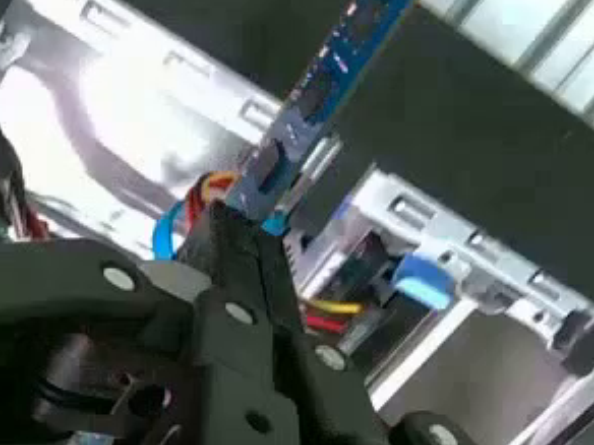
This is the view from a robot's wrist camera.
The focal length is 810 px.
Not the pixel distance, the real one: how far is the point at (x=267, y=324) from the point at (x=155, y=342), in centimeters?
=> 2.0 cm
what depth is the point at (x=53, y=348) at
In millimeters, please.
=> 104 mm
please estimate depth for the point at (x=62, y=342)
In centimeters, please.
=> 10.4 cm
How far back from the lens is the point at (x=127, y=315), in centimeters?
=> 11.0 cm
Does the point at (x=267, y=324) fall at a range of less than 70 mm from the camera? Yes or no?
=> No
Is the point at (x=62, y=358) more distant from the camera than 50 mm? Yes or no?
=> Yes
